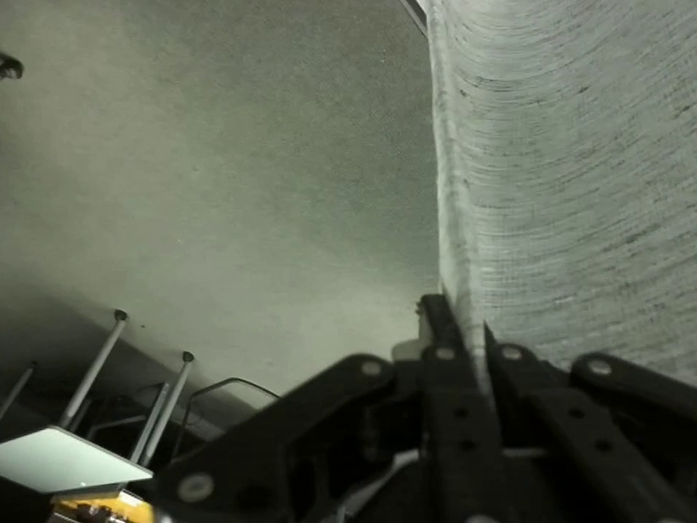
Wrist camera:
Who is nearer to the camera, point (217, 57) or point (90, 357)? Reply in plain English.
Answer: Comparing point (217, 57) with point (90, 357), the nearer to the camera is point (217, 57).
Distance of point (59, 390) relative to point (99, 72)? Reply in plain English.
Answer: Measured point to point, point (99, 72) and point (59, 390) are 3.00 m apart.
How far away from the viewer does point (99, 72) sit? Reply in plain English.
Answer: Looking through the camera, point (99, 72) is about 1.83 m away.
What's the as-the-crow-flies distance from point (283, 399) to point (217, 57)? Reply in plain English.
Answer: Going straight from point (283, 399) to point (217, 57) covers 1.77 m.
